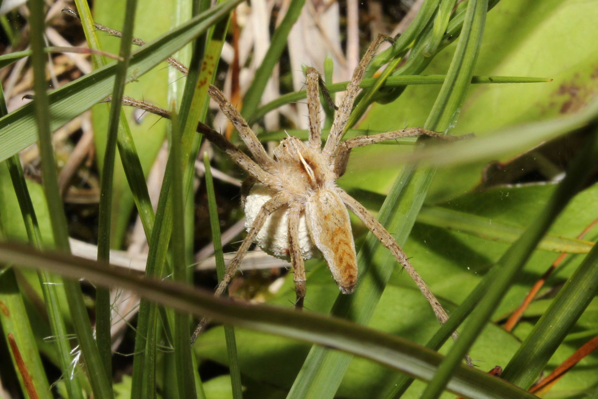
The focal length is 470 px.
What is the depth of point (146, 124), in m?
0.049
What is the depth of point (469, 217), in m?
0.041
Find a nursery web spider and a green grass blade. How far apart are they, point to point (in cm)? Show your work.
Nursery web spider: at (305, 188), depth ≈ 4.3 cm
Green grass blade: at (388, 84), depth ≈ 3.8 cm
Gap in the image plane ≈ 1.1 cm
Depth gap = 4.3 − 3.8 = 0.5 cm
Straight-line distance = √(gap in the image plane² + depth gap²) = √(1.1² + 0.5²) = 1.2 cm
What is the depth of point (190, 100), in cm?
2.9
